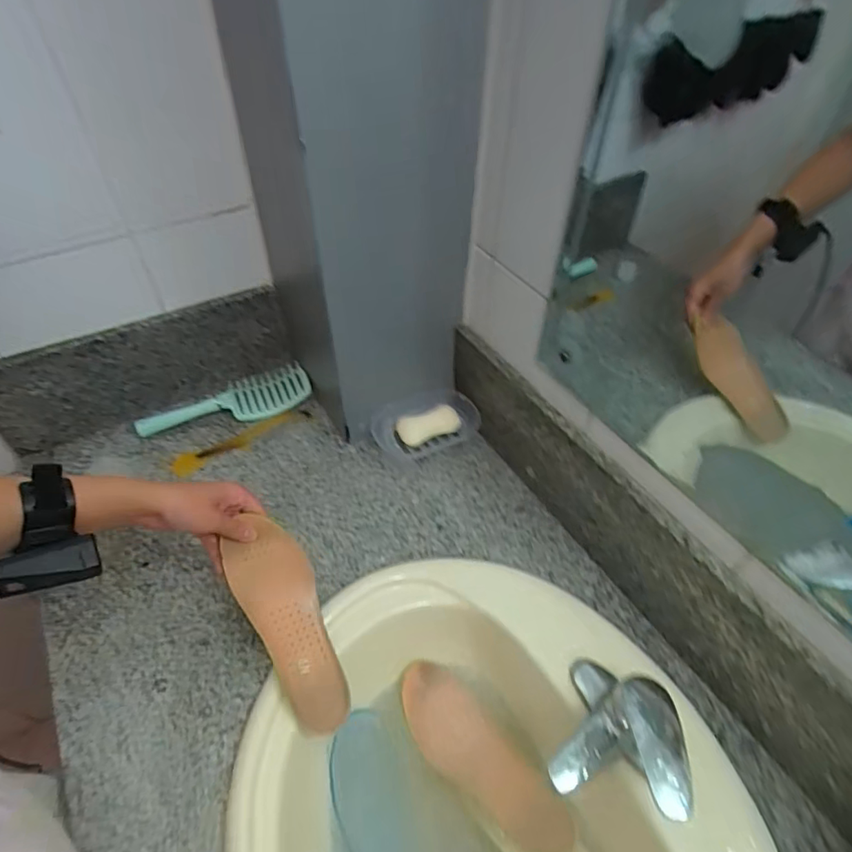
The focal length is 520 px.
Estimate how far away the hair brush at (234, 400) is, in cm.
79.9
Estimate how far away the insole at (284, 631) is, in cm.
54.0
